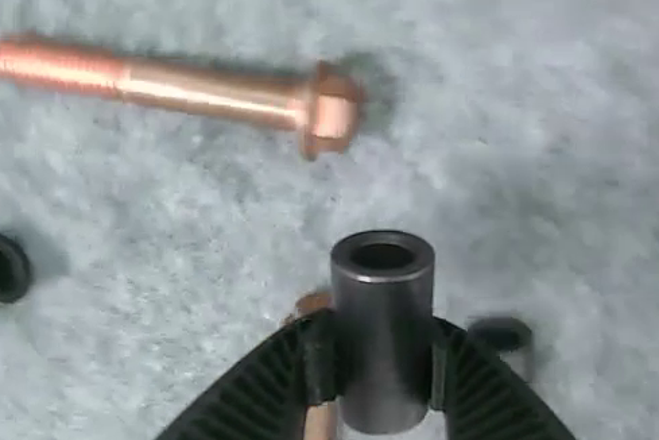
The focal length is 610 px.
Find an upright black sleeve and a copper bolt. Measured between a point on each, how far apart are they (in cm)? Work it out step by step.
Upright black sleeve: pixel (384, 313), depth ≈ 11.1 cm
Copper bolt: pixel (174, 88), depth ≈ 12.4 cm
Gap in the image plane ≈ 6.2 cm
Depth gap = 12.4 - 11.1 = 1.3 cm
Total distance = √(gap in the image plane² + depth gap²) = √(6.2² + 1.3²) = 6.3 cm
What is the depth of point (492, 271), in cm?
15.5
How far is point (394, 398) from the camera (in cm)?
12.1
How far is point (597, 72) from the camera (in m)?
0.133
